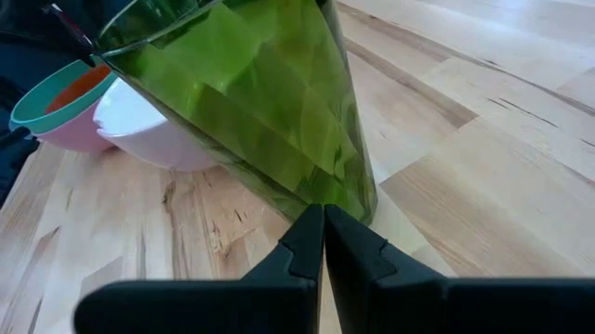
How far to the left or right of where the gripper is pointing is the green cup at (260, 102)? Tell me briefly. I'd say 2.4 cm left.
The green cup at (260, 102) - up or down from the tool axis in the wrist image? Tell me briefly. Up, in the camera frame.
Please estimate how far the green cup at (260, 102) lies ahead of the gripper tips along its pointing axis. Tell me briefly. Roughly 1.1 cm ahead of the tips.
